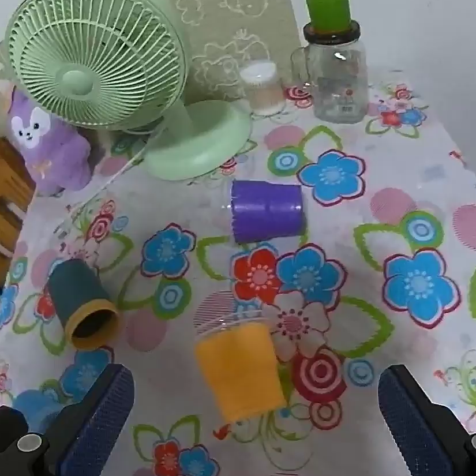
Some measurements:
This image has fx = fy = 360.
<question>Assuming the green desk fan and the purple plush toy were identical in real size, which would cover fewer pixels, the purple plush toy or the green desk fan?</question>
<answer>the purple plush toy</answer>
<question>With the camera looking straight north, which compass direction, west or east, leads from the purple cup toward the green desk fan?</question>
<answer>west</answer>
<question>Which way, left or right in the image, would the green desk fan be shoved if the purple cup were pushed straight into it?</question>
<answer>left</answer>
<question>Which vertical edge of the picture, left or right, is furthest from the purple plush toy?</question>
<answer>right</answer>
